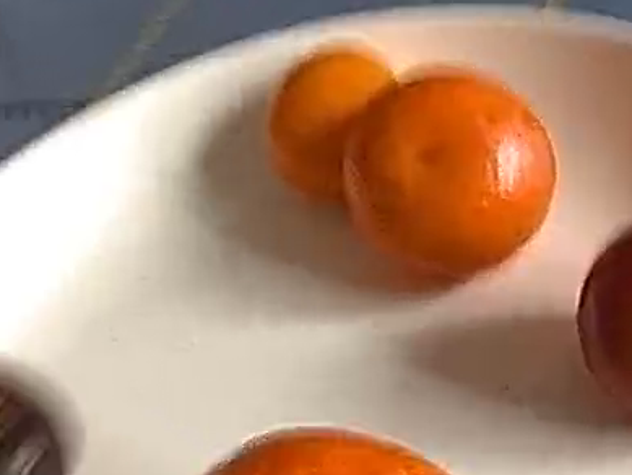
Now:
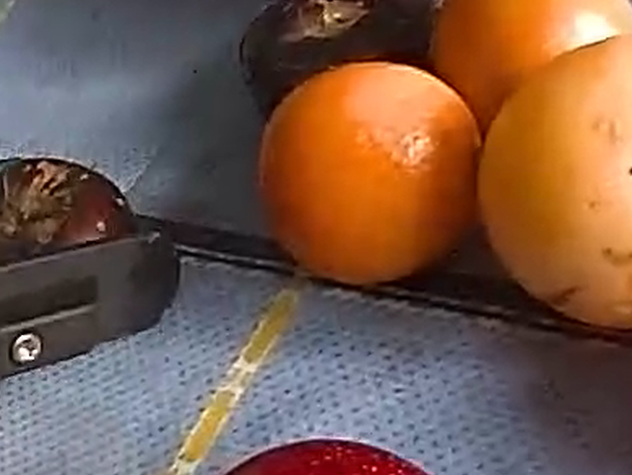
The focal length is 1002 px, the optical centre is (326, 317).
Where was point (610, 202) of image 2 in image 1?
out of view
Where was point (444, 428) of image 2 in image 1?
out of view
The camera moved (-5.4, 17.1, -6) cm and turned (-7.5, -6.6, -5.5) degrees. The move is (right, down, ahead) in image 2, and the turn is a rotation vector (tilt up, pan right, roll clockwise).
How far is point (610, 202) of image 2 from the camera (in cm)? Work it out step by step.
In image 1: out of view, so can't triangulate
Estimated depth ≈ 12.5 cm
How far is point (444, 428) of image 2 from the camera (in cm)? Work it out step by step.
In image 1: out of view, so can't triangulate
Estimated depth ≈ 15.1 cm
